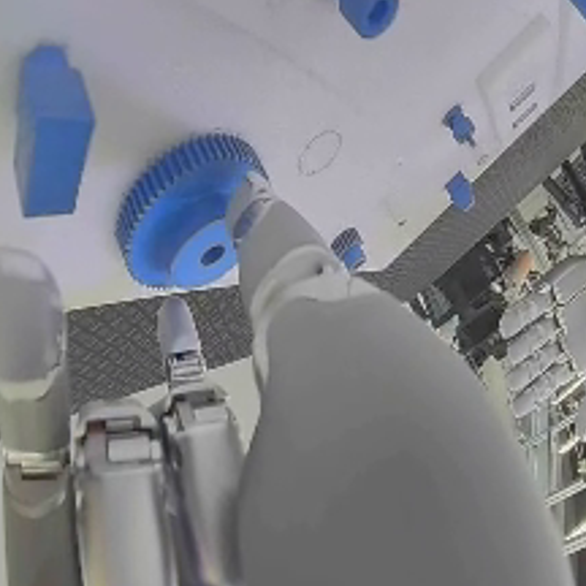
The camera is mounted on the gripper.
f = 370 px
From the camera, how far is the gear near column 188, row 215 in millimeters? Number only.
119
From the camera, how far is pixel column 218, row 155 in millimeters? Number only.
117
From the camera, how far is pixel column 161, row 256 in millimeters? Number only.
125
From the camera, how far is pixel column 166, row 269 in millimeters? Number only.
129
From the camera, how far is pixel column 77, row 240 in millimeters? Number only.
118
